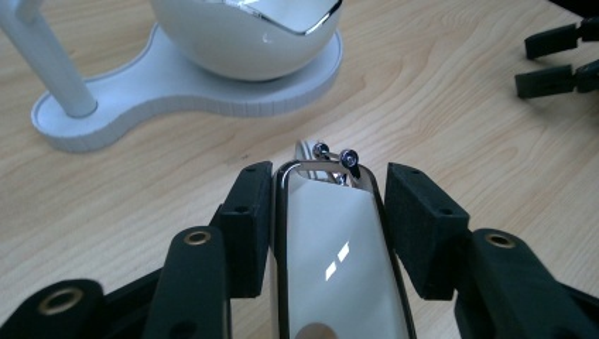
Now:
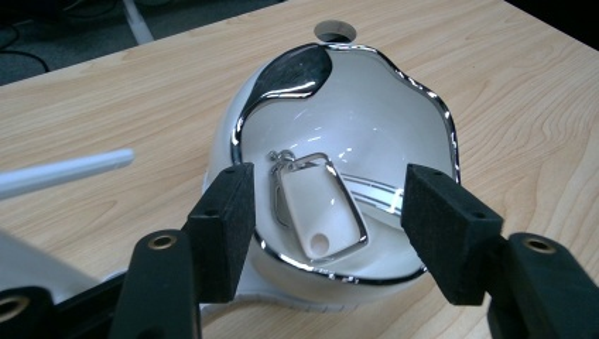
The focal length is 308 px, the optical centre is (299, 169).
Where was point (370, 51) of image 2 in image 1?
out of view
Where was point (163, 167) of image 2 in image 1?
[117, 31]
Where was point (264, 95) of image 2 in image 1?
out of view
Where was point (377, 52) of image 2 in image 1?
out of view
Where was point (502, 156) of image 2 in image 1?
[405, 34]
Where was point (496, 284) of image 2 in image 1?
on the gripper
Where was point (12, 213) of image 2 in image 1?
out of view
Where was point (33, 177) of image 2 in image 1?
out of view
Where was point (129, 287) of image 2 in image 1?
on the gripper
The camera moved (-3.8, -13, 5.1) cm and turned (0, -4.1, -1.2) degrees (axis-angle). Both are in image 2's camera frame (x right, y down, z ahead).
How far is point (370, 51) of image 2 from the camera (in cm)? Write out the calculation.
Match in image 1: out of view, so can't triangulate
Estimated depth ≈ 17.0 cm
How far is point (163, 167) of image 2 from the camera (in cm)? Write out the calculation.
Match in image 1: (117, 31)
Lens distortion: small
Corrected for the turn = (117, 31) rotated by (0, 4.1, 1.2) degrees = (148, 33)
Shift in y = 33 − 167 = -134 px
Pixels from centre = 33 − 169 = -136 px
Depth = (focal length × move down − pixels from centre × move ahead) ÷ shift = (308 × (-13) − (-136) × 5.1) ÷ (-134) = (-4004 − (-693.6)) ÷ (-134) = -3310.4 ÷ (-134) = 24.7 cm
